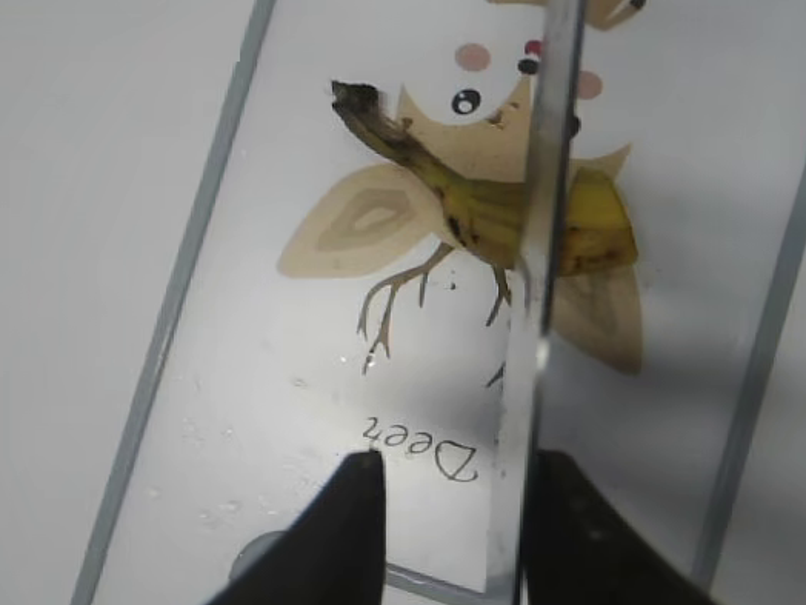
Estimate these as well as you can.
(1) Current distance from fingertips to the banana at (468, 200)?
Solution: 150mm
